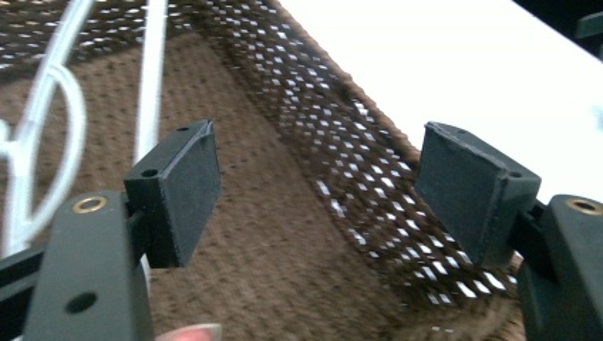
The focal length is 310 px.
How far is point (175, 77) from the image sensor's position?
0.309 metres

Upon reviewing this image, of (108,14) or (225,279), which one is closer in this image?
(225,279)

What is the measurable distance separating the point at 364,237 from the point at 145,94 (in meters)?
0.238

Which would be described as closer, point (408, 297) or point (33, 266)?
point (33, 266)

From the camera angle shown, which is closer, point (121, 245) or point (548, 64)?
point (121, 245)

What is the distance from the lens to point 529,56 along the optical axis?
0.481 m

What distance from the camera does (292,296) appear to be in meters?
0.225

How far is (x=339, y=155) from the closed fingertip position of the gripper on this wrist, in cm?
12.0

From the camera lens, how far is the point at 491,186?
0.271 feet

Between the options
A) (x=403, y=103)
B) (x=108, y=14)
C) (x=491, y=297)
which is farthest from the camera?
(x=403, y=103)

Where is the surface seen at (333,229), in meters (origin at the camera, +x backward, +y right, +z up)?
(-0.258, 0.027, -0.049)

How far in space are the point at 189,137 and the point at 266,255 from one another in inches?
6.29

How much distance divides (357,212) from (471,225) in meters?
0.148

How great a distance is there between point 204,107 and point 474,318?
0.881ft

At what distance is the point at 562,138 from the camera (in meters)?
0.390

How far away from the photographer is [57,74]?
0.924 feet

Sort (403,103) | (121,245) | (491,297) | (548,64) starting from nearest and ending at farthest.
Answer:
1. (121,245)
2. (491,297)
3. (403,103)
4. (548,64)

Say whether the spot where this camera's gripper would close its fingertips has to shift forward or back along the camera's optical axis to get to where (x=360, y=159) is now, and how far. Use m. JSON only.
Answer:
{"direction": "forward", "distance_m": 0.098}

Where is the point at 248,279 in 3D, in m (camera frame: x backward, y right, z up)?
(-0.225, -0.039, -0.079)

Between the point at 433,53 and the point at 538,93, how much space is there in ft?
0.526

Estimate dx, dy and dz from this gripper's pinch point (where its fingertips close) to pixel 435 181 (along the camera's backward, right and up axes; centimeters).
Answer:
(-0.1, 4.3, -0.8)

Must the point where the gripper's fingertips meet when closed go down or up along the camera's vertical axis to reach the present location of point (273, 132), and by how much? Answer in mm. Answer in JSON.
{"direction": "up", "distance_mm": 32}

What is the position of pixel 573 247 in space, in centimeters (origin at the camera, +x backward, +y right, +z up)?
(-6.1, 5.5, -1.5)

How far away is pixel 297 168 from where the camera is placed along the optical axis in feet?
0.925

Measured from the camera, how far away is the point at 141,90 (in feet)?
0.960

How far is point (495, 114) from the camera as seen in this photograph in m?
0.387

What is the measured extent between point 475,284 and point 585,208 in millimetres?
114
